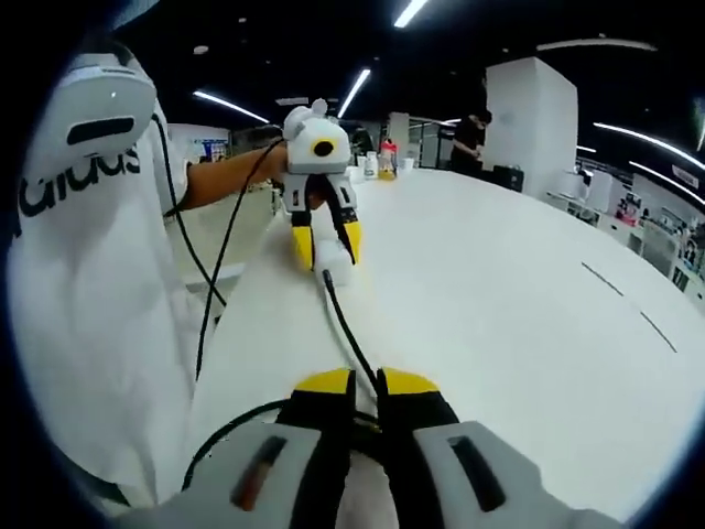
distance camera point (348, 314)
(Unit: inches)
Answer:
8.3 in
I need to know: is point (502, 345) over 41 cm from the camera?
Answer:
Nope
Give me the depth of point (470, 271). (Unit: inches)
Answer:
11.1 in
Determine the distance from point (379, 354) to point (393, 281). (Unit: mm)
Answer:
108 mm
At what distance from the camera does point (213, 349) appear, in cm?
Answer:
15.7 cm
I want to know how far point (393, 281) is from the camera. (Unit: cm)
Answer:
26.2 cm
